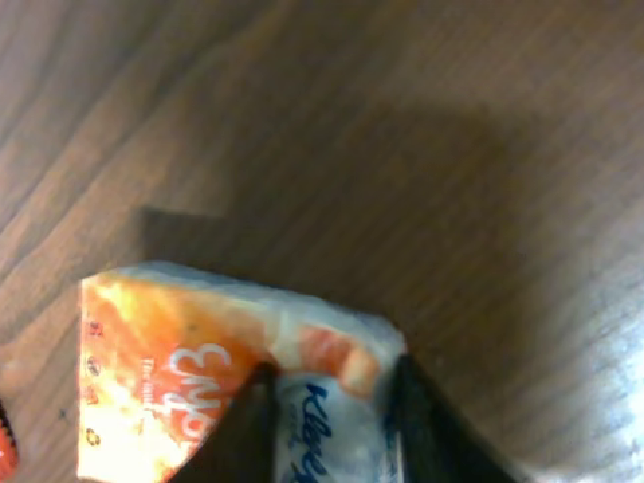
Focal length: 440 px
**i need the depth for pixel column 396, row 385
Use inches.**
3.3 in

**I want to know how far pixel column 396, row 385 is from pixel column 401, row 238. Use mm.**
31 mm

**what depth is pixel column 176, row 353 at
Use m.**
0.091 m

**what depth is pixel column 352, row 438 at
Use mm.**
80 mm

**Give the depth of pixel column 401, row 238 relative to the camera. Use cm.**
9.5 cm

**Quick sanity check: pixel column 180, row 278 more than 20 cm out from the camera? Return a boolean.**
false

